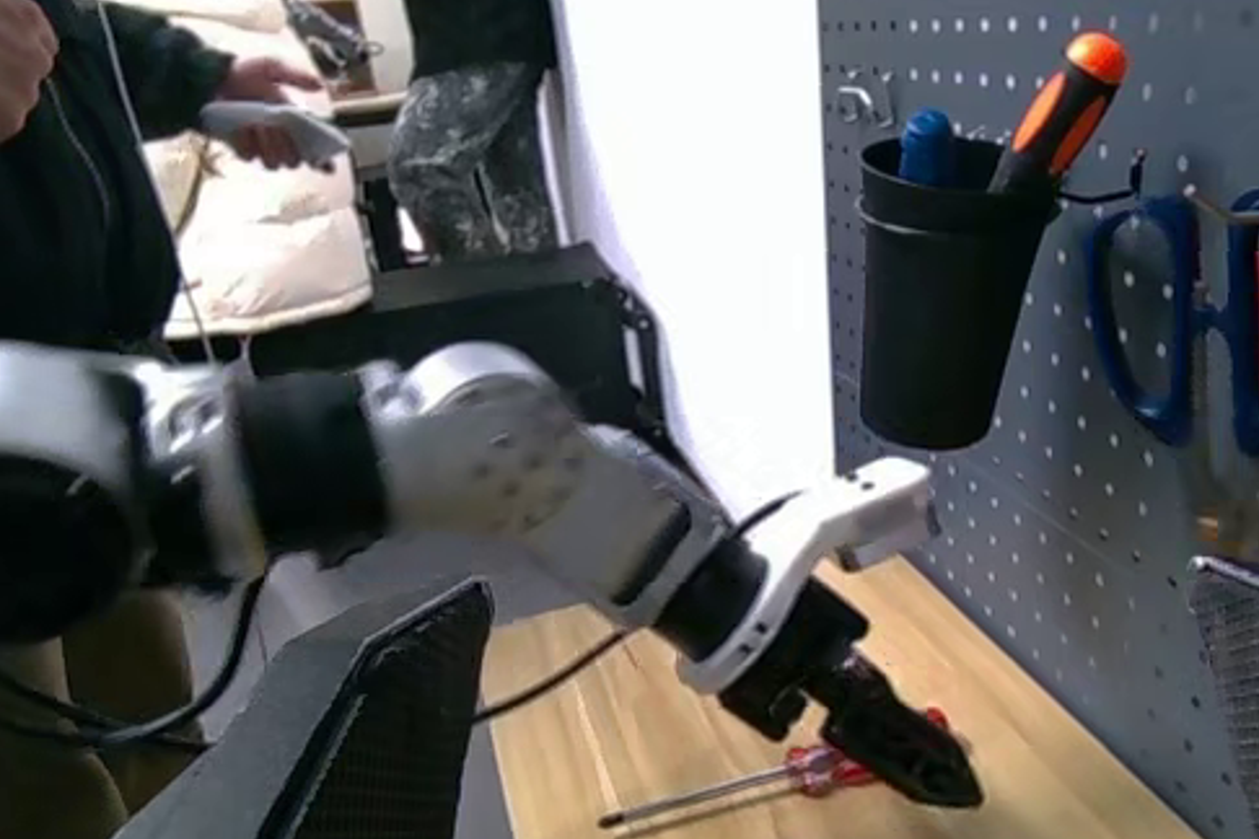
Q1. A horizontal line sweeps down the photo from the top edge. Which of the scissors or the handle does it touch first?
A) the scissors
B) the handle
A1. B

Q2. Suppose you stand behind the camera facing the same way. Which shoulder, right or left, is the scissors farther from?
A) left
B) right
A2. A

Q3. Moving the handle which way, left or right, would make it less off-centre in the picture?
A) left
B) right
A3. A

Q4. With col = int(2 * x / width), which index would the scissors get, column 1 or column 0?
A) column 0
B) column 1
A4. B

Q5. If this photo were rotated 90 degrees clockwise, would the handle end up nearer the bottom or top?
A) bottom
B) top
A5. A

Q6. Treating the image as a 2D array with row 0 at the bottom, is the scissors in a lower-numbered row than the handle?
A) yes
B) no
A6. A

